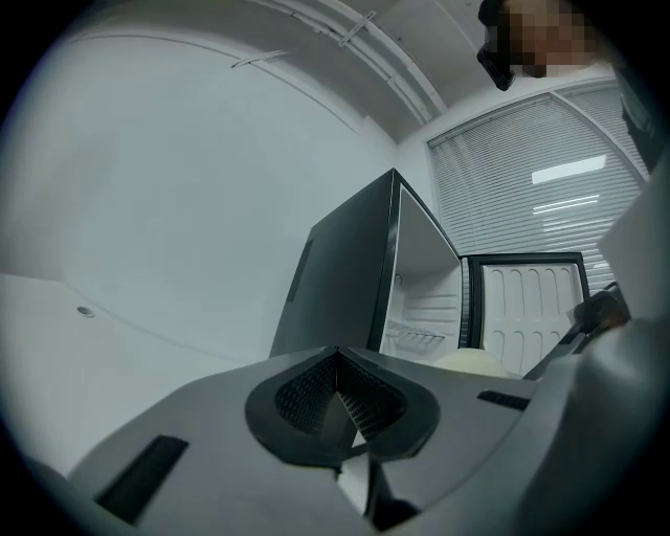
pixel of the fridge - (357,272)
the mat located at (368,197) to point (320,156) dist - Not in the image.
